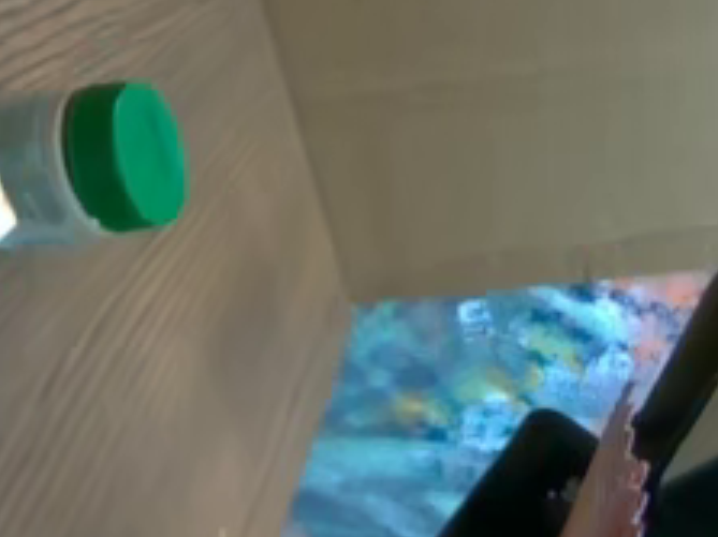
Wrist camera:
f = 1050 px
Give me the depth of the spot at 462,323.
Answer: Approximately 1009 mm
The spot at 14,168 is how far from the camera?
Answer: Approximately 464 mm
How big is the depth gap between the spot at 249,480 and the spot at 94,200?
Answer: Approximately 279 mm
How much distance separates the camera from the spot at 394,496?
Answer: Approximately 1112 mm
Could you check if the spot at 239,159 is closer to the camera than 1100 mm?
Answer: Yes
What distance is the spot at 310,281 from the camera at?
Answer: Approximately 930 mm
